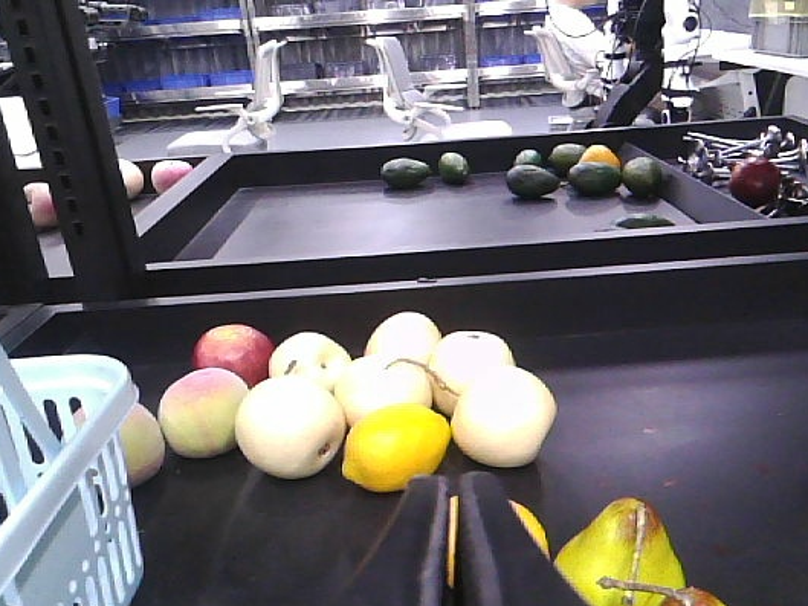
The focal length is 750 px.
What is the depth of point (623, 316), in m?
0.841
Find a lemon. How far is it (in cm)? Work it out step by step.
Position in the image: (397, 443)
Edge pixels: (373, 490), (416, 404)
Span in the image = √((416 − 373)² + (490 − 404)²) = 96 px
Real span ≈ 7.5 cm
Depth = focal length × real span ÷ span in the image = 750 × 7.5 ÷ 96 = 58.6 cm
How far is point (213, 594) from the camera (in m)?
0.509
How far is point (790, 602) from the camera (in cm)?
46.7
